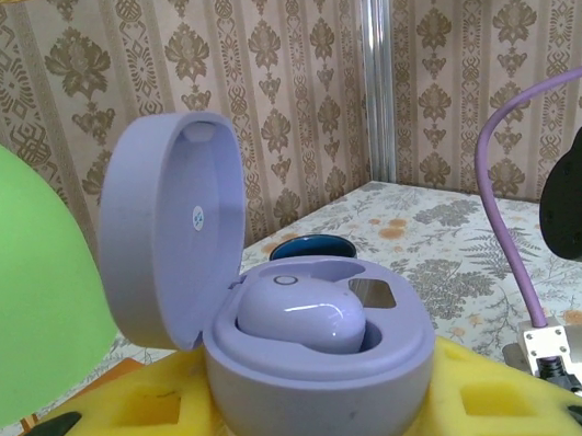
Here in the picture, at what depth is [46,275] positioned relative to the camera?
165mm

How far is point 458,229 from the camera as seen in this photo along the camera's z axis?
641 mm

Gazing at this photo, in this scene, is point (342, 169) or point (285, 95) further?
point (342, 169)

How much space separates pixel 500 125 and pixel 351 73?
29.5cm

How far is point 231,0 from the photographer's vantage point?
0.60 meters

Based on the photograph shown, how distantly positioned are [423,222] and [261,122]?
0.31 m

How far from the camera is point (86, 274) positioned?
18.5 cm

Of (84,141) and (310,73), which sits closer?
(84,141)

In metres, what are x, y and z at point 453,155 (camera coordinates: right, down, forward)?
(0.321, -0.125, 0.823)

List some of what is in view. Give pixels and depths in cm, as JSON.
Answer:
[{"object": "lavender charging case", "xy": [322, 380], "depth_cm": 5.7}]

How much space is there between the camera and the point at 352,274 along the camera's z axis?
95 millimetres

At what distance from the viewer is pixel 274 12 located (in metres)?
0.66

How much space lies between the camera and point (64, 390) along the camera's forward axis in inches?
6.75

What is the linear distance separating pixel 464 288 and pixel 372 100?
503mm

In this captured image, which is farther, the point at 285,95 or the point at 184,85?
the point at 285,95

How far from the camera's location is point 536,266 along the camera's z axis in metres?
0.52

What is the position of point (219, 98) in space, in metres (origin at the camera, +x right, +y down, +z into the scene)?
(-0.102, -0.172, 0.614)

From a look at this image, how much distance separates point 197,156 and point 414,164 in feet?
2.81
